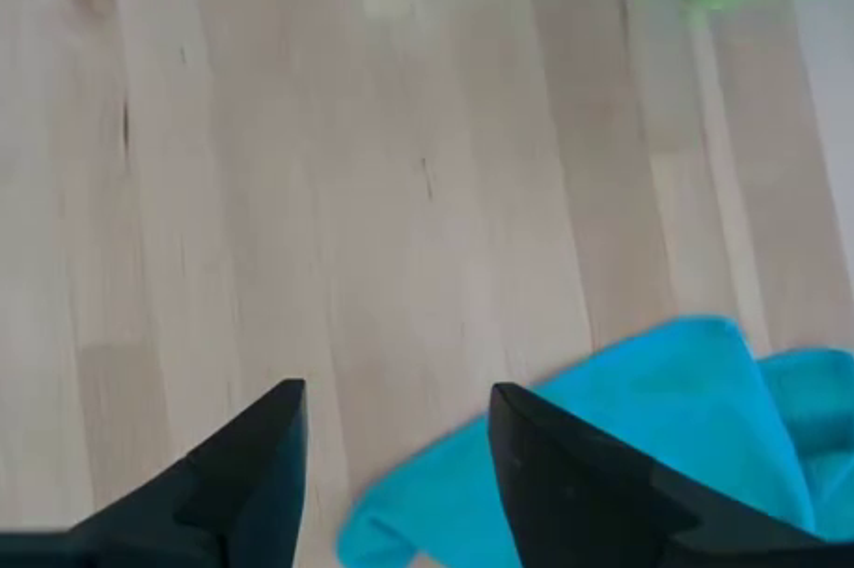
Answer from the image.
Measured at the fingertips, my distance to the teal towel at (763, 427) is 287 mm.
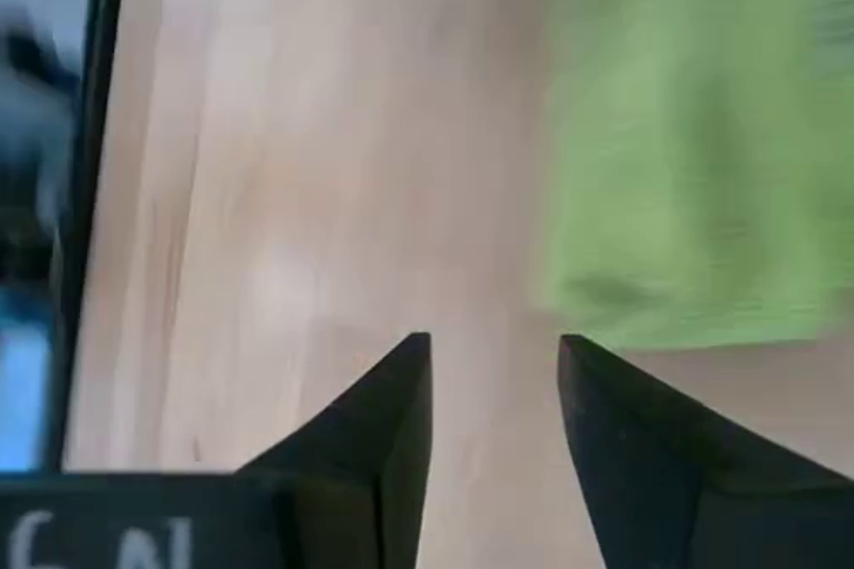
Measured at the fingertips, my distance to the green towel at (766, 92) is 116 mm.
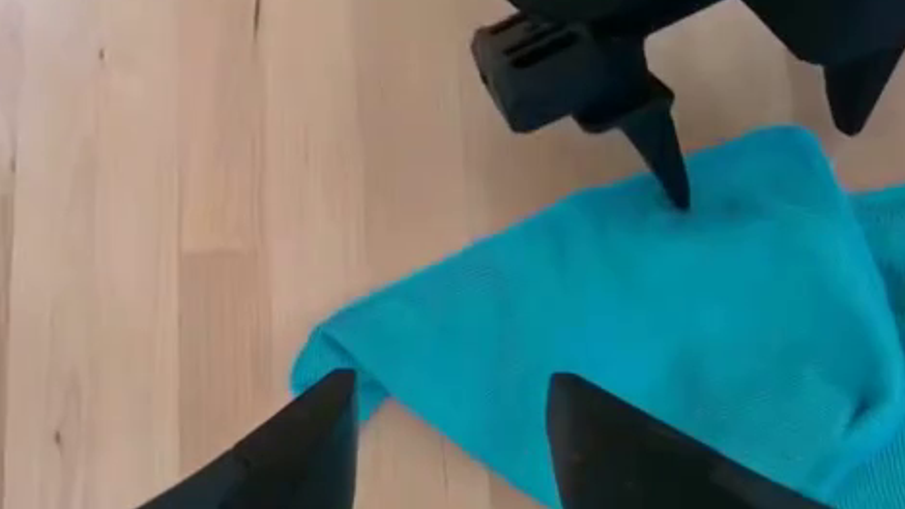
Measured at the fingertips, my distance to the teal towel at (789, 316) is 201 mm.
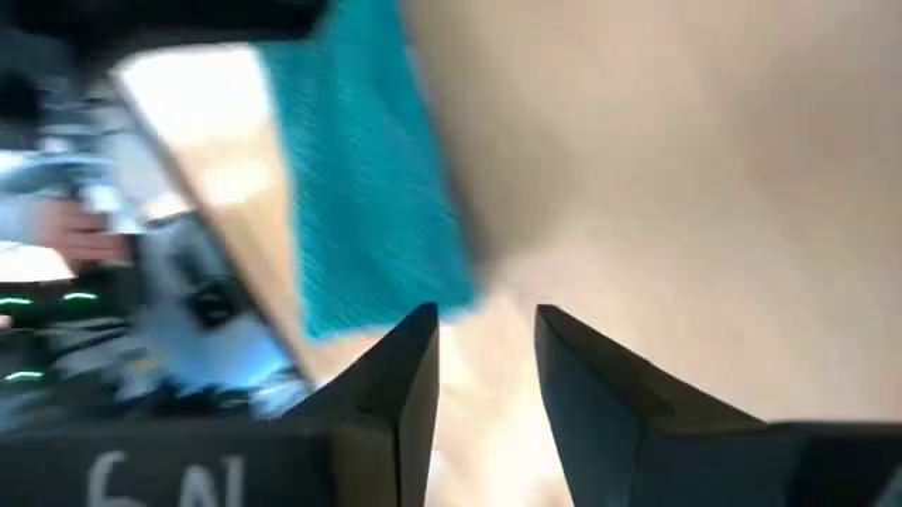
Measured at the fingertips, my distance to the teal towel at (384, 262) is 64 mm.
